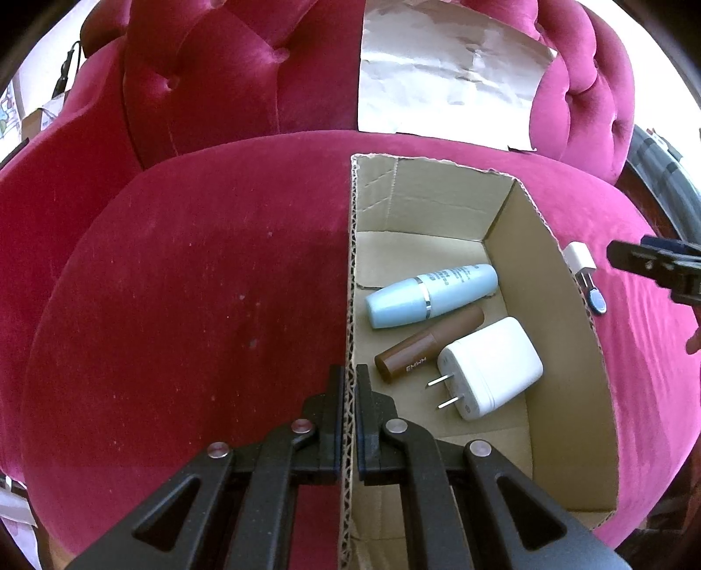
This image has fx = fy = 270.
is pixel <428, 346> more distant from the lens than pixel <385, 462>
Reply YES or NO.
YES

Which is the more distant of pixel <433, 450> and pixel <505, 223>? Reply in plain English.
Of the two, pixel <433, 450> and pixel <505, 223>, the farther is pixel <505, 223>.

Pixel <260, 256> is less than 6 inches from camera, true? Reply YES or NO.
NO

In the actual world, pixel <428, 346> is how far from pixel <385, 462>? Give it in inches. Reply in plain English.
The segment joining pixel <428, 346> and pixel <385, 462> has a length of 3.3 inches.

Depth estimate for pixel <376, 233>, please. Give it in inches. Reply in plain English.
The z-distance from the camera to pixel <376, 233> is 7.8 inches.

